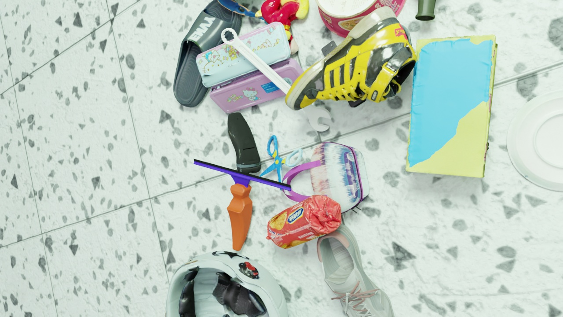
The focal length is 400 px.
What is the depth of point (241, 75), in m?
0.796
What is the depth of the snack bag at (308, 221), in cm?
76.6
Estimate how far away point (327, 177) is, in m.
0.752
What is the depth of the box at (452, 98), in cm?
65.7
